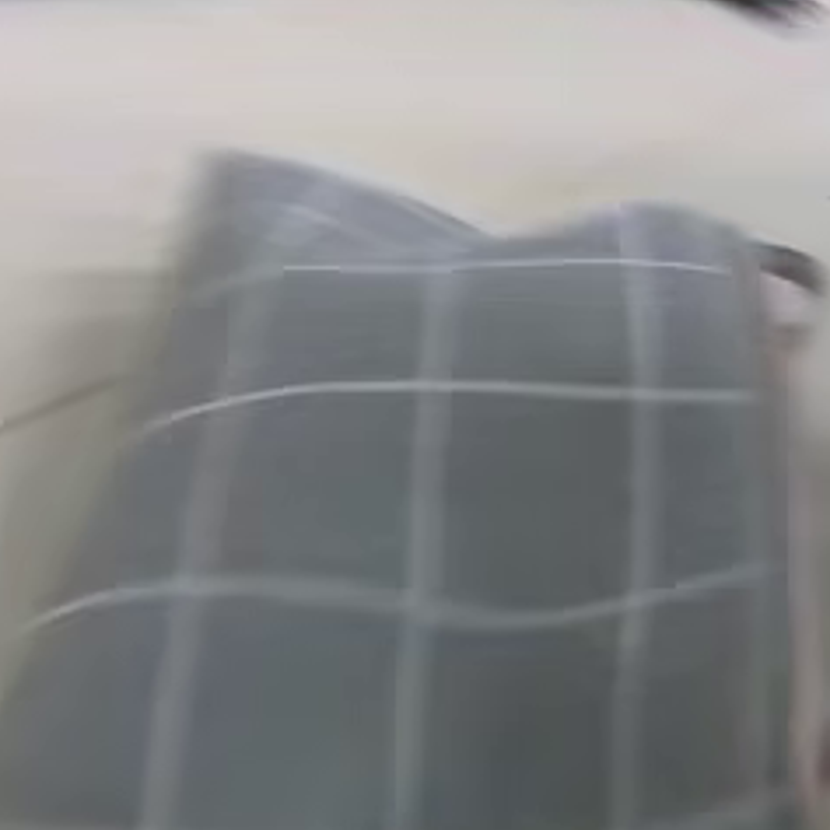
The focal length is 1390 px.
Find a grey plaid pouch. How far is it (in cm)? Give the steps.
Location: (415, 646)
Endpoints: (90, 528), (801, 595)
Size in the image = √((801 - 90)² + (595 - 528)²) = 714 px
Actual size ≈ 10.8 cm
Distance = focal length × actual size / size in the image = 1390 × 10.8 / 714 = 21.0 cm
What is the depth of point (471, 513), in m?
0.21
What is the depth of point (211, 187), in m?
0.31
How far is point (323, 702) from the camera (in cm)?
18.7
